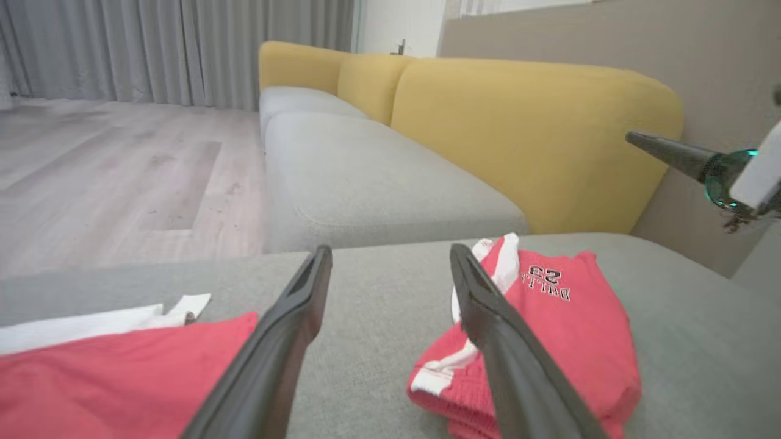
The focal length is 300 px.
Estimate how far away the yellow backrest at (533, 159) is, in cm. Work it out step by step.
Physical size ~ 44.0 cm
Endpoints: (529, 226), (541, 63)
Size in pixels = sqrt((541 - 529)**2 + (226 - 63)**2) = 163 px
Distance from the camera = focal length * physical size / size in pixels = 300 * 44.0 / 163 = 81.0 cm
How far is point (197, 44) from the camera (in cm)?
263.3
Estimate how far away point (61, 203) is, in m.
1.015
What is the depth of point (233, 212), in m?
1.155
